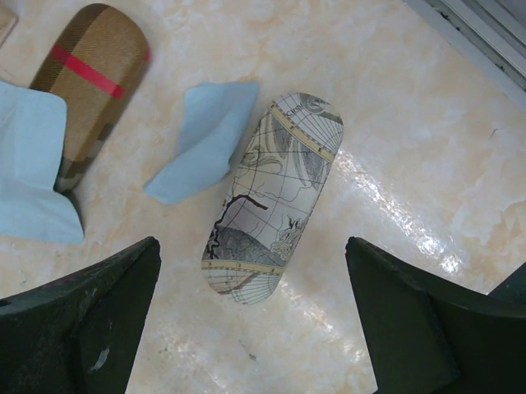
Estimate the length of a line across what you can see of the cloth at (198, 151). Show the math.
Physical span ≈ 10.5 cm
Endpoints: (175, 202), (229, 83)
Apparent span = √((229 - 175)² + (202 - 83)²) = 131 px
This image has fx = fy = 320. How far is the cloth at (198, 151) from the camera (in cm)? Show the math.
Depth = focal length × physical span / apparent span = 320 × 10.5 / 131 = 25.6 cm
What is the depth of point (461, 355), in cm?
6.7
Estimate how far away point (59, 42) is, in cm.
23.8
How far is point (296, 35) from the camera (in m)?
0.253
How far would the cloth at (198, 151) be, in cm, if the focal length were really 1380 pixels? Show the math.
Depth = focal length × physical span / apparent span = 1380 × 10.5 / 131 = 110.6 cm
